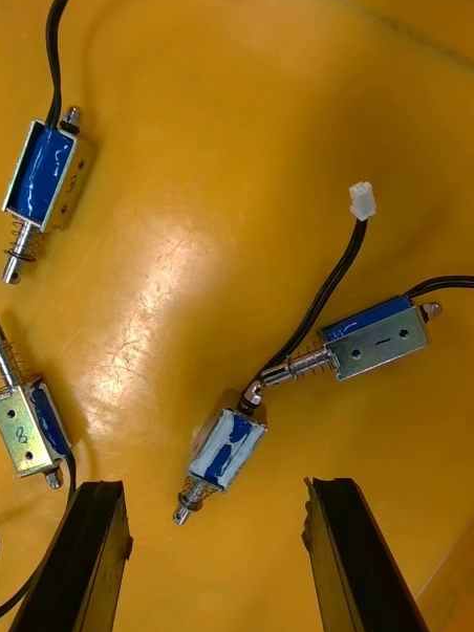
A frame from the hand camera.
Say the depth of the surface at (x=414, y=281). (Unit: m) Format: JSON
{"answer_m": 0.135}
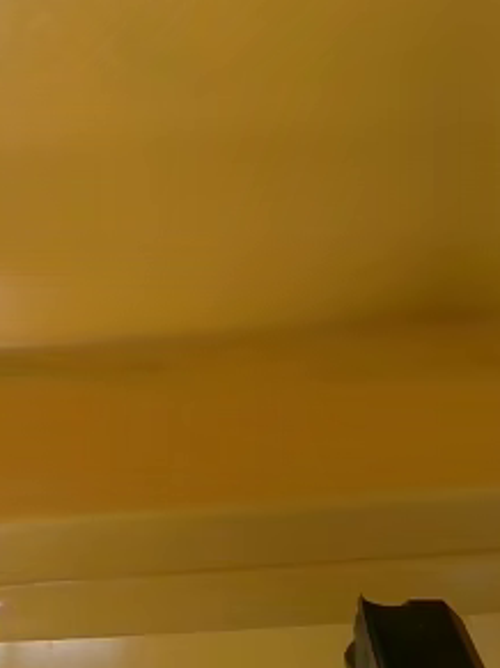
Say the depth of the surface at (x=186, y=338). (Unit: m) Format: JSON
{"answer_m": 0.237}
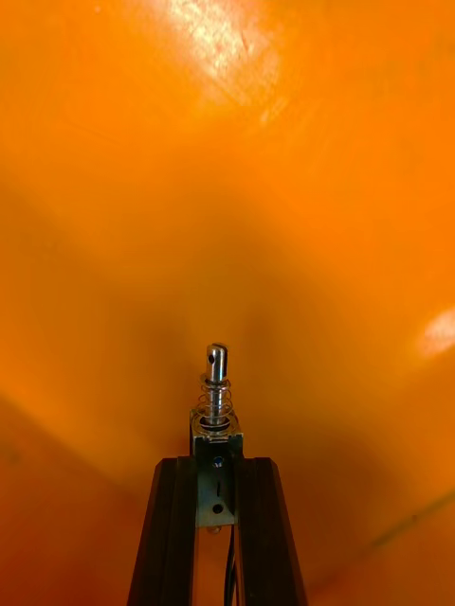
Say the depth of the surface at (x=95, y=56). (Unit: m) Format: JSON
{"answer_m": 0.087}
